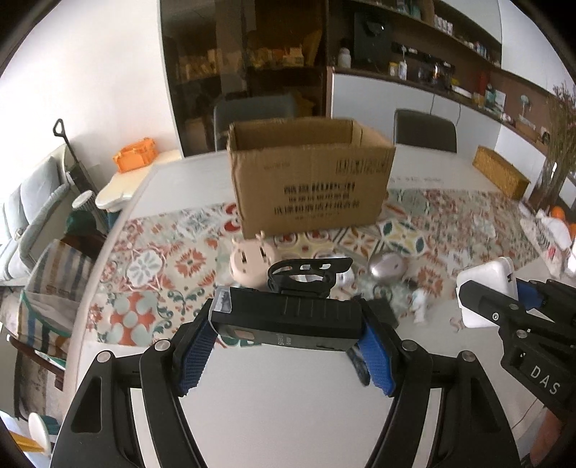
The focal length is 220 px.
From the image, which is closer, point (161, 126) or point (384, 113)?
point (384, 113)

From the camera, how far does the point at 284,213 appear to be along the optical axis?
0.325 metres

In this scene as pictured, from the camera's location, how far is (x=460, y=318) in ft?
0.782

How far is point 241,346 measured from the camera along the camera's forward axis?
0.239 m

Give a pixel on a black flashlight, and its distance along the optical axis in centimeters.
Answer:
[288, 319], 9.3 centimeters

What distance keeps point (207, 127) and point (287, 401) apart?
1337 mm

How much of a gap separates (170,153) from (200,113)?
0.448 meters

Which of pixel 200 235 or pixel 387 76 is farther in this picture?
pixel 387 76

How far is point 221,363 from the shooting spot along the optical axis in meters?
0.223

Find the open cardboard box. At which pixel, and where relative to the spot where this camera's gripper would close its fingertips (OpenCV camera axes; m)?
[310, 184], offset (0.033, -0.117, 0.161)

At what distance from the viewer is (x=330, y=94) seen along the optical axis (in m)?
0.924

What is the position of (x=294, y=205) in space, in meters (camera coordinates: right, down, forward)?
(0.013, -0.057, 0.315)

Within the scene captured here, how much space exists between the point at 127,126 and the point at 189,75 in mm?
725

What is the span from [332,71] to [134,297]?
3.873ft

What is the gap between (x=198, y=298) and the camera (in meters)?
0.285

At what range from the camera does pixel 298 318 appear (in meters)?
0.093

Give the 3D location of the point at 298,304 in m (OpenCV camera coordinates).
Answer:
(0.006, 0.027, 0.097)

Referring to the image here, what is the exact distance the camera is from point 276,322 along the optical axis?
9.2cm

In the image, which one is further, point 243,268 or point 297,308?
point 243,268
